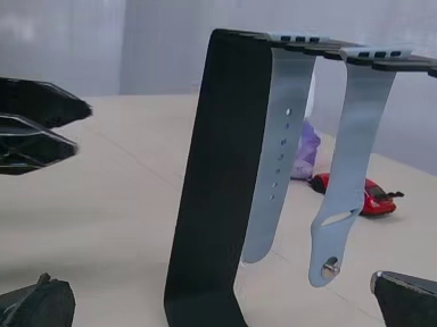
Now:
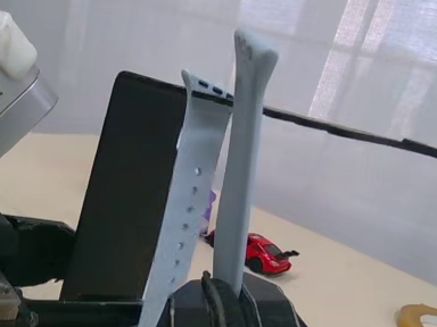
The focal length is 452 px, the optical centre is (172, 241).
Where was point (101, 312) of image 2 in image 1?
moved
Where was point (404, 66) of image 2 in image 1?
out of view
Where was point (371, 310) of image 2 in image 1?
out of view
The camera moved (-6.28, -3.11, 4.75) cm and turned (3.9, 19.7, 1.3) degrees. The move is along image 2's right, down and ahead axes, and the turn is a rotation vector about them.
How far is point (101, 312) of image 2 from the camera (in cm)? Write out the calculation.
In image 1: it moved, so can't triangulate
Depth by eye ≈ 14.8 cm
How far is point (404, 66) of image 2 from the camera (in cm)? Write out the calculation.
In image 1: out of view, so can't triangulate
Depth by eye ≈ 66.9 cm
